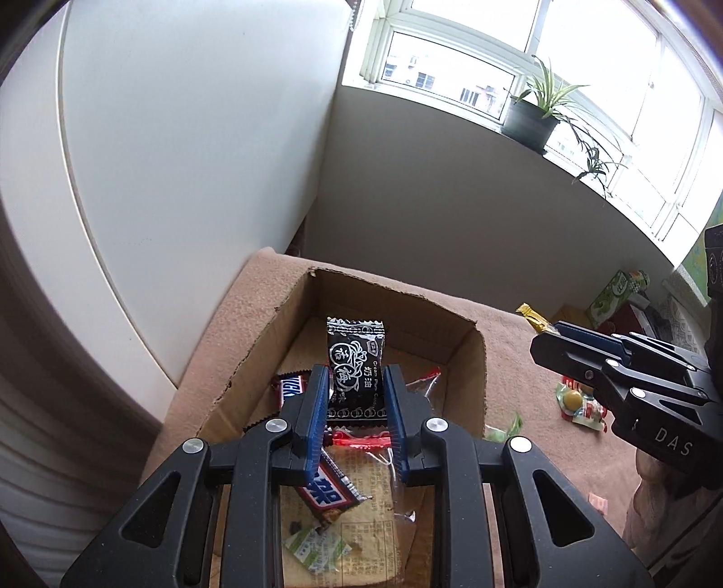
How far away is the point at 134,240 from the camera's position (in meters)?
0.125

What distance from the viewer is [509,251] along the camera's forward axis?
2.457ft

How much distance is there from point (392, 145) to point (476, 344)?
55.2 centimetres

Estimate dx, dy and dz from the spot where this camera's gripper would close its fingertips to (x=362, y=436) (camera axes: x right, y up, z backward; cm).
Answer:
(0.5, -5.7, -3.9)

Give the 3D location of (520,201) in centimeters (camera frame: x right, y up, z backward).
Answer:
(45.3, 27.1, -63.1)

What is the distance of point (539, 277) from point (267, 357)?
917mm

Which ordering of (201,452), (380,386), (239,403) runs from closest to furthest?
(201,452)
(380,386)
(239,403)

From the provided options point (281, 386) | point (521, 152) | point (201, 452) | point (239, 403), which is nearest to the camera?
point (201, 452)

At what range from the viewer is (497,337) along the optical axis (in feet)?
1.039

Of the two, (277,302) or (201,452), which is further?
(277,302)

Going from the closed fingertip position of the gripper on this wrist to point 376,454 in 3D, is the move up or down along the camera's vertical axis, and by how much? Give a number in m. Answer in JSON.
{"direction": "down", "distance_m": 0.067}

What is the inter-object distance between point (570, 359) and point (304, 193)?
57.5 cm

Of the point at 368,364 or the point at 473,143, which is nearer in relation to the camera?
the point at 368,364

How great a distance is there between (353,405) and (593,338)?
140 mm

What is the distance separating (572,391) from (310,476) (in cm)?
35.4

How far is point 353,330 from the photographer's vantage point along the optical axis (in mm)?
127

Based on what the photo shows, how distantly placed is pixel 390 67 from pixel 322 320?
1352 millimetres

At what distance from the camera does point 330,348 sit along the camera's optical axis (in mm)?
122

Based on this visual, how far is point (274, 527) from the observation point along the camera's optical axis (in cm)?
4.6

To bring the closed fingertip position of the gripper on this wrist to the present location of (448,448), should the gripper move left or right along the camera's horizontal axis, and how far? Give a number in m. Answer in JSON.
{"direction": "right", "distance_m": 0.025}

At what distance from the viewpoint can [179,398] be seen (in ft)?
0.635

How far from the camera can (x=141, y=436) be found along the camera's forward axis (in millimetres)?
156

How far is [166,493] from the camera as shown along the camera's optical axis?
0.047 metres

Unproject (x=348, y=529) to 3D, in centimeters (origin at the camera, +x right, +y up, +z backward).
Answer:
(-0.4, -13.6, -12.3)

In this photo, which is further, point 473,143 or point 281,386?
point 473,143

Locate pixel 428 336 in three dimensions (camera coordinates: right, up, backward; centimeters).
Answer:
(6.9, -3.5, -25.8)

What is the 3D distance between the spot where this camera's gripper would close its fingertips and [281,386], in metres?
0.092
